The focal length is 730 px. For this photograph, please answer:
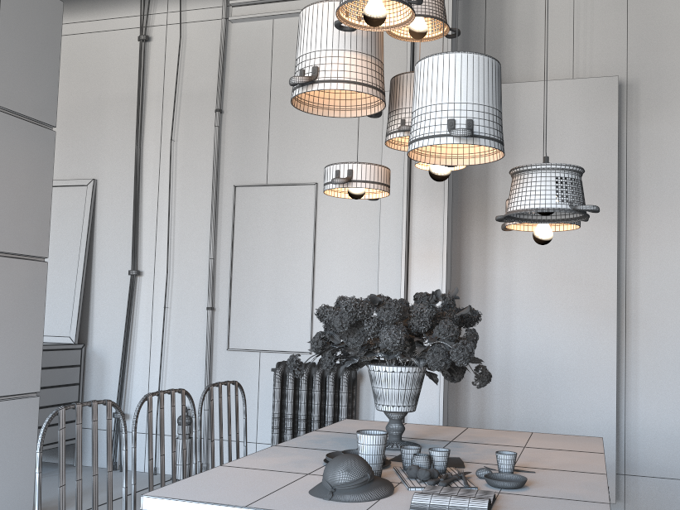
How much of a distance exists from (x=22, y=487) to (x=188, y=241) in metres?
2.36

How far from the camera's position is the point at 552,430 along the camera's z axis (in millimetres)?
4863

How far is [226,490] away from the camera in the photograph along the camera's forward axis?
210 centimetres

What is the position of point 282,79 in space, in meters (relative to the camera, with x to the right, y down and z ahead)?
(-0.46, -1.42, 5.96)

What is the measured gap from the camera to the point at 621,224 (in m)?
5.01

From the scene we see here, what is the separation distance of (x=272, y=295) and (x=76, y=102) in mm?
2583

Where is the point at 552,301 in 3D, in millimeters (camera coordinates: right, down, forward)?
(1447, 318, 4947)

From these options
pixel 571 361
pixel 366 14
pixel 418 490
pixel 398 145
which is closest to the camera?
pixel 418 490

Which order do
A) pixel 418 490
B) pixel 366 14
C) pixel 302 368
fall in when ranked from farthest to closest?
pixel 302 368, pixel 366 14, pixel 418 490

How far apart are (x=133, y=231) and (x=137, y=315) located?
27.6 inches

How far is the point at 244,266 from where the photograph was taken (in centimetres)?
590

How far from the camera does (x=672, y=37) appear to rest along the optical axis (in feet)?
16.5

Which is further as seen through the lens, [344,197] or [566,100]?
[566,100]

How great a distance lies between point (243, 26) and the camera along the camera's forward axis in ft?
20.1

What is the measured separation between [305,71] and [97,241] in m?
3.89

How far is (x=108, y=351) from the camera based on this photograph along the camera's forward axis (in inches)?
246

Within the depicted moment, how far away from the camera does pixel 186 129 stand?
20.4ft

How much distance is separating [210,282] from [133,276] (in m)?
0.74

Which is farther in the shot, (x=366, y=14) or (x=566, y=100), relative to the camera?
(x=566, y=100)

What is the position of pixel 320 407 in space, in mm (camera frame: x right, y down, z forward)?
(-139, 1117, 5352)

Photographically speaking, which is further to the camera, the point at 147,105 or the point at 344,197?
the point at 147,105

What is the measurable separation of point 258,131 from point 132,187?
1.23m

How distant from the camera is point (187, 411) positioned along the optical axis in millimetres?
5897
